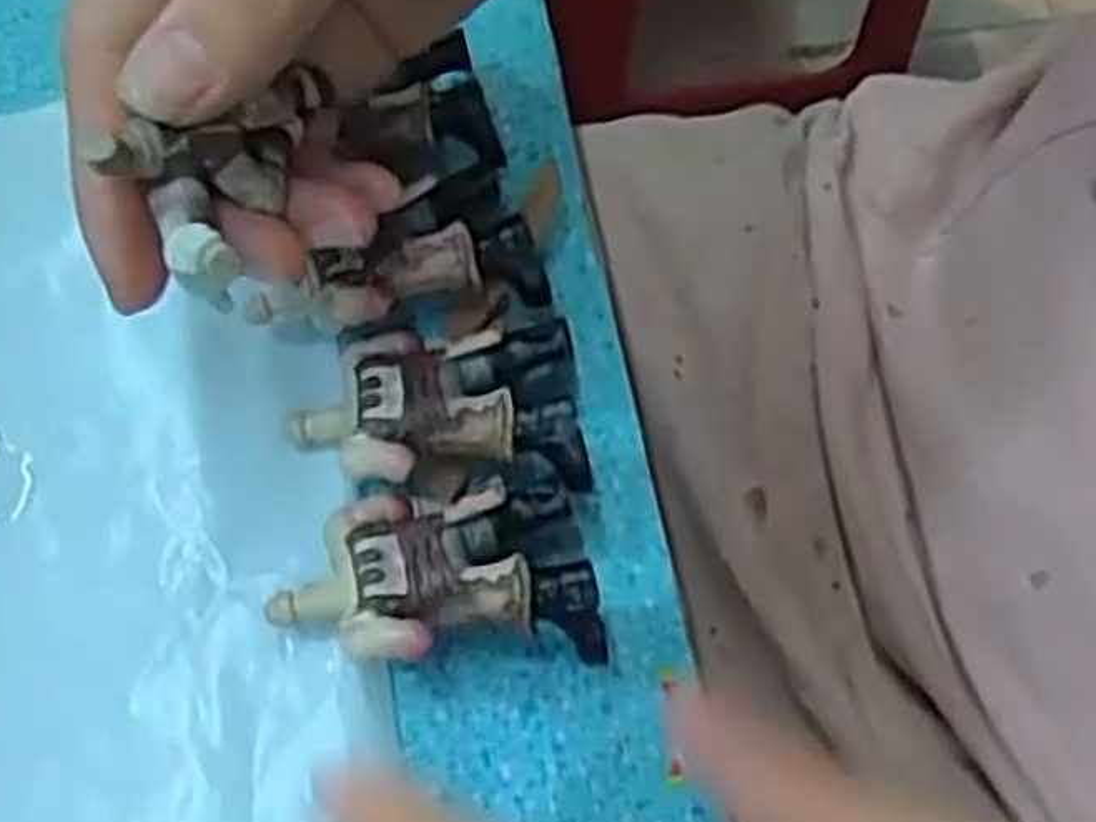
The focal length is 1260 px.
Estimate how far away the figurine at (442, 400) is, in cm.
25.3
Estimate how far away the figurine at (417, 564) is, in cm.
23.8
